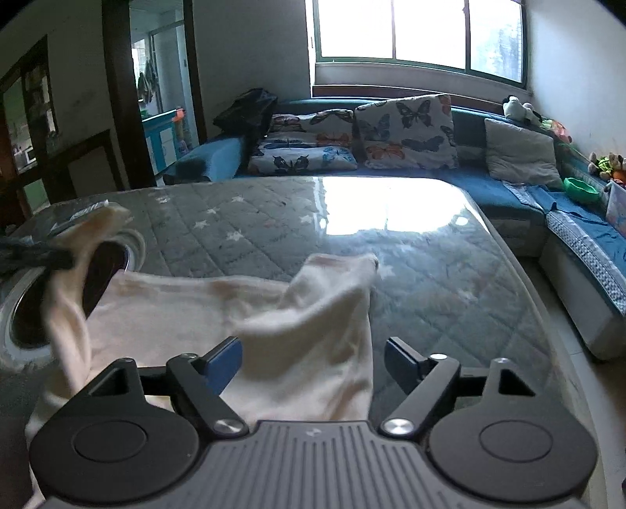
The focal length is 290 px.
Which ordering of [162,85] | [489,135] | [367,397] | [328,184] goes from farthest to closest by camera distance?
[162,85] > [489,135] > [328,184] > [367,397]

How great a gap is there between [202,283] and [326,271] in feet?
0.42

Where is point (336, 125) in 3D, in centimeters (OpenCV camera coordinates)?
(13.3, -85.2, 154.6)

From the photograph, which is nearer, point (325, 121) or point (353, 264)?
point (353, 264)

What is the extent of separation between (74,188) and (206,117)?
4.991ft

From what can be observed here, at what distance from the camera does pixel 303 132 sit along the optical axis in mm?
1559

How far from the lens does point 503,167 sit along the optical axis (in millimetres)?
1442

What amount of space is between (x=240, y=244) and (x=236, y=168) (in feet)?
4.25

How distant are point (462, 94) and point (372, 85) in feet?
2.80

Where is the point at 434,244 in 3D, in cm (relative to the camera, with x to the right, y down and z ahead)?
(14.7, -3.3, 33.2)

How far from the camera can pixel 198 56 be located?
1.45 meters

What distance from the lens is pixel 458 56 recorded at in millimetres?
1798

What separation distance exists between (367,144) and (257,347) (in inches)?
63.98

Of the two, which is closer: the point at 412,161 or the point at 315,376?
the point at 315,376

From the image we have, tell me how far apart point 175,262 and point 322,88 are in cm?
201.1

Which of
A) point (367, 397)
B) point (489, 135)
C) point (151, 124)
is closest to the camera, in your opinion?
point (367, 397)

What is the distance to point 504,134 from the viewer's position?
1414 mm

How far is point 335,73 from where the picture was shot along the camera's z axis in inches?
77.93

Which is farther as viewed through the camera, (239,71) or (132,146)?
(132,146)

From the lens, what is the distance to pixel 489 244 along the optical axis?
0.33 m

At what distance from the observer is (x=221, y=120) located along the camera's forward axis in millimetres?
1515

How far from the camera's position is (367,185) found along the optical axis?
19.06 inches

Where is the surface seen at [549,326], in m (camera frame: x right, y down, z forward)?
(0.235, 0.055, 0.214)
